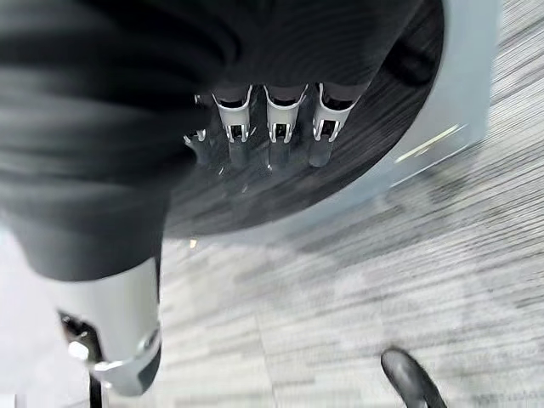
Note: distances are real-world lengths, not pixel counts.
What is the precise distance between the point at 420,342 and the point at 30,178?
0.621 meters

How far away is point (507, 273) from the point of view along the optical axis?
0.447 meters

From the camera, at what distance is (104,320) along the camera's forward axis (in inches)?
2.62

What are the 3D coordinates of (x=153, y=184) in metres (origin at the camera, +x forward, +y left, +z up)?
(0.060, 0.024, 0.007)

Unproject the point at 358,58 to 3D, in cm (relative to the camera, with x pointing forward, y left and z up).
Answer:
(7.4, -2.8, 4.4)

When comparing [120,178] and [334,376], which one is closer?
[120,178]

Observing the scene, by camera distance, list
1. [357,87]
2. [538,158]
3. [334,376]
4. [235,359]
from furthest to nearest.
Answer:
[235,359] > [334,376] > [538,158] > [357,87]

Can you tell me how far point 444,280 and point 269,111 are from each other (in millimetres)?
515

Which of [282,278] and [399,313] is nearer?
[399,313]

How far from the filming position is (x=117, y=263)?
63 millimetres

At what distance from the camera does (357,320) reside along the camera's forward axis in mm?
575

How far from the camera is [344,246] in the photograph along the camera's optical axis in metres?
0.613

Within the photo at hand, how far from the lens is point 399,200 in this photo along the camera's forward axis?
55.9 centimetres

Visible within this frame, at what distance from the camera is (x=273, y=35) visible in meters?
0.061

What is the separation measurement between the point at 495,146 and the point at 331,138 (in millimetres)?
503

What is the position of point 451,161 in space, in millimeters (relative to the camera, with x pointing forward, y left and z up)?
(514, -369, 107)

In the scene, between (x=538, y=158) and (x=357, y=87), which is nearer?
(x=357, y=87)

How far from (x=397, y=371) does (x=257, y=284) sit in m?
0.371

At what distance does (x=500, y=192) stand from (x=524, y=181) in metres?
0.036

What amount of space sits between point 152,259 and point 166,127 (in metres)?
0.035

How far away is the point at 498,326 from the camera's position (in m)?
0.444

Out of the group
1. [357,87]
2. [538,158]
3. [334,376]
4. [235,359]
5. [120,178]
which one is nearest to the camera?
[120,178]

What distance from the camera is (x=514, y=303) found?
43.6 centimetres
